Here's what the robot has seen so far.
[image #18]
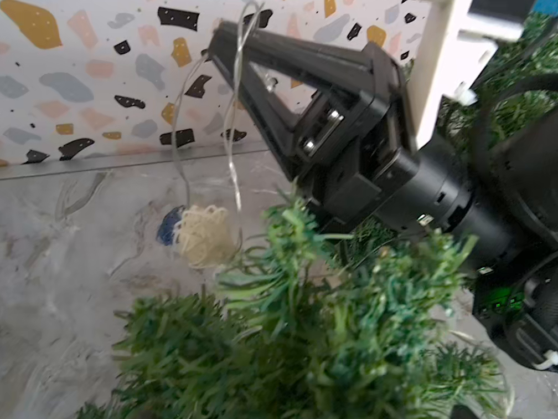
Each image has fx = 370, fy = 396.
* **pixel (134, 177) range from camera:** 23in.
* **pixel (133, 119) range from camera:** 22in.
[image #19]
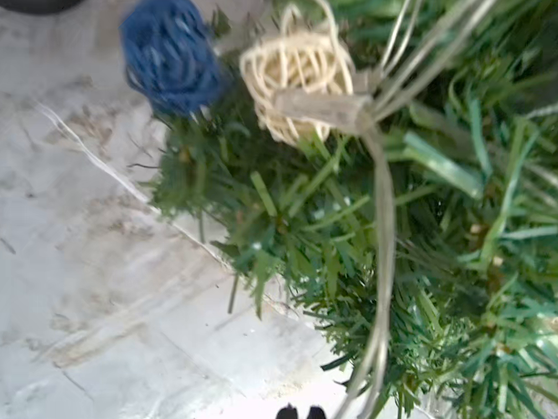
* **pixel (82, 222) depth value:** 14in.
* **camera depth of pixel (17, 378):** 13in.
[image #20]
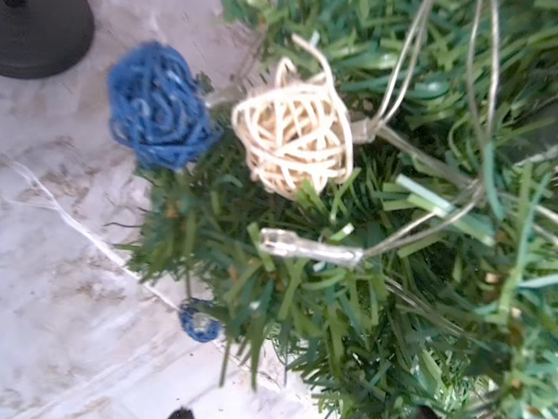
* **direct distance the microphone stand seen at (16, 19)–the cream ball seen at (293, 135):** 14in.
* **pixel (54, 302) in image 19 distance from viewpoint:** 13in.
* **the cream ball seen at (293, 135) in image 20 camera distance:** 4in.
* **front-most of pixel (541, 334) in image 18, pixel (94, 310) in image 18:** Pixel (541, 334) in image 18.
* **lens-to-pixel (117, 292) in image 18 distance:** 19in.
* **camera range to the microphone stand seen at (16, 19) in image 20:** 13in.
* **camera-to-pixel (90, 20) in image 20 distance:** 15in.
